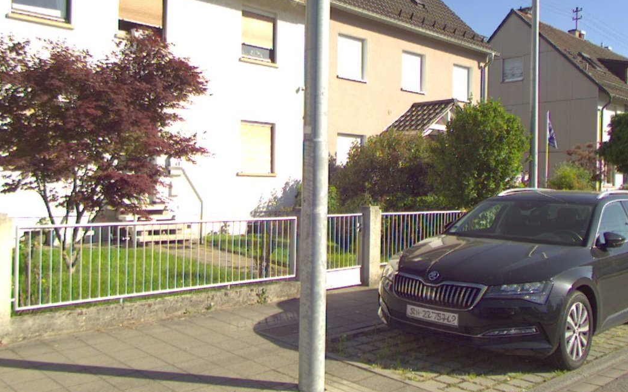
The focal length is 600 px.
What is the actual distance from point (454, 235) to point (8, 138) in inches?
228

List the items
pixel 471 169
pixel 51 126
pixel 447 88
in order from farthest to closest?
1. pixel 447 88
2. pixel 471 169
3. pixel 51 126

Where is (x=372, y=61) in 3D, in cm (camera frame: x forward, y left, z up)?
(1792, -170, 383)

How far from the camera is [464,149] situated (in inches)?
445

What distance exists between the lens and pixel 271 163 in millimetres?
15519

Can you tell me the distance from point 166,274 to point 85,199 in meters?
1.50

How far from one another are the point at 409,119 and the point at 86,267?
39.6ft

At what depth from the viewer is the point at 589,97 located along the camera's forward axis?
3079 centimetres

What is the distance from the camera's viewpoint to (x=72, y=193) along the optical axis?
738 centimetres

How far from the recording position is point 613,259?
5.71 m

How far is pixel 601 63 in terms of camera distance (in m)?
33.6

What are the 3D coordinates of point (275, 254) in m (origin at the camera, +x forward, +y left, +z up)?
(10.61, 0.69, -1.00)

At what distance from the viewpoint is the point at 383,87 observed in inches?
719

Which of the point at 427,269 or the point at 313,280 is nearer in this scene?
the point at 427,269

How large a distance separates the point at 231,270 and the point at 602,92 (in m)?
27.2

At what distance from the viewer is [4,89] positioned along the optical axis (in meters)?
8.14

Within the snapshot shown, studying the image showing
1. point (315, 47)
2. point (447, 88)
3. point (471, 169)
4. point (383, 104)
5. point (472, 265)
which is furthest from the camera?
point (447, 88)

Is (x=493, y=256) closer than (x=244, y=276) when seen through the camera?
Yes

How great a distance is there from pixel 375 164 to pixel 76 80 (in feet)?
27.9

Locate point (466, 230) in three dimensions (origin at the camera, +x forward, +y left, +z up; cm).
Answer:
(656, -160, -35)

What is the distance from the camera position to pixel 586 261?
553 centimetres

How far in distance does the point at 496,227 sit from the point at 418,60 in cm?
1412

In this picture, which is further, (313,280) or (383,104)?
(383,104)
